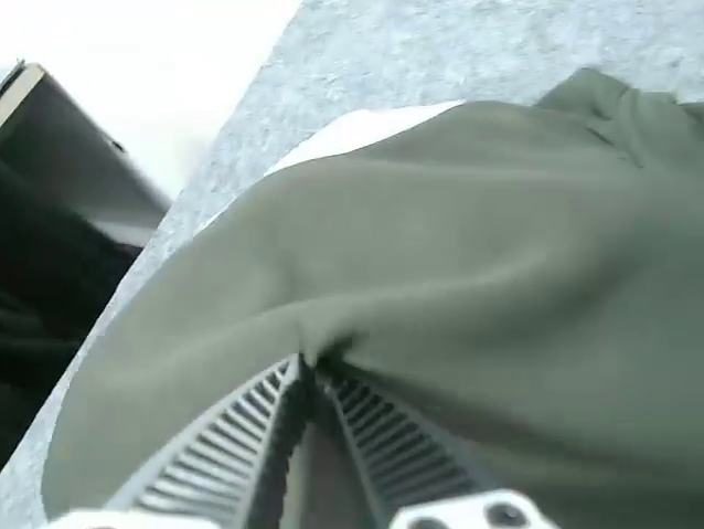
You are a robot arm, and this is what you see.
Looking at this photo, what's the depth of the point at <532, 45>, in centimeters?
30
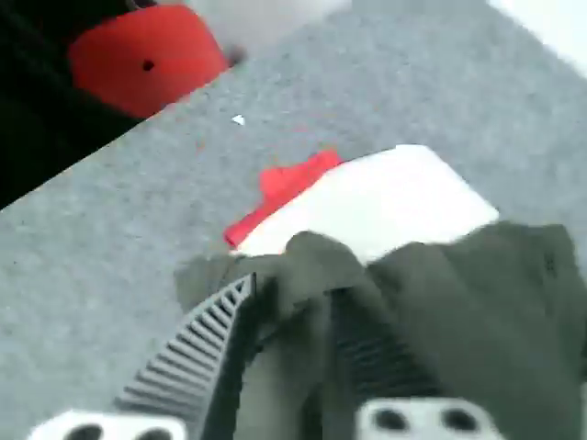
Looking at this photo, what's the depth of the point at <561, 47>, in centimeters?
38
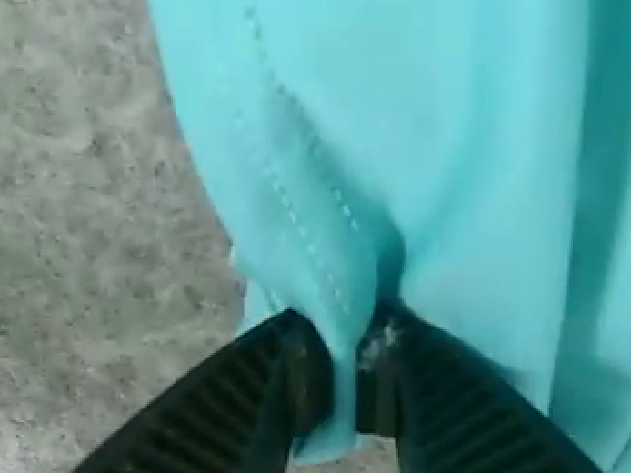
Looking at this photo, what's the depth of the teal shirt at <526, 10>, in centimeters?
10
